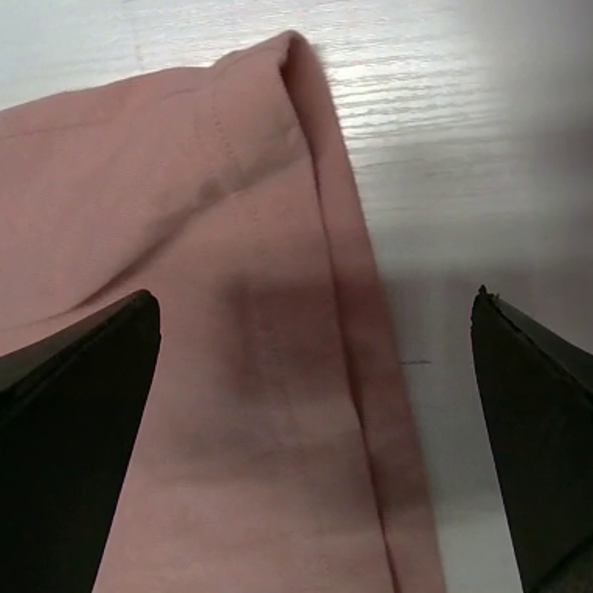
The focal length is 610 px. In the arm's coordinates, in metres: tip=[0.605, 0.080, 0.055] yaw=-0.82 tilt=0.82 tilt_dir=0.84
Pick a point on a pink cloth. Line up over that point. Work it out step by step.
Pink cloth: at (196, 187)
Where the gripper would land: (329, 286)
Offset right in the image ~ -0.040 m
Offset up in the image ~ 0.029 m
Image right, in the arm's axes = (cos(yaw), sin(yaw)) = (cos(-0.82), sin(-0.82)) = (0.682, -0.731)
Image up, in the arm's axes = (-sin(yaw), cos(yaw)) = (0.731, 0.682)
Move = offset right * image right + offset up * image up = -0.040 * (0.682, -0.731) + 0.029 * (0.731, 0.682) = (-0.006, 0.049) m
New position = tip + move = (0.605, 0.080) + (-0.006, 0.049) = (0.599, 0.129) m
Distance to move = sqrt((-0.006)**2 + 0.049**2) = 0.049 m
Lined up to begin with (within 0.02 m)? 0.049 >= 0.02, so no
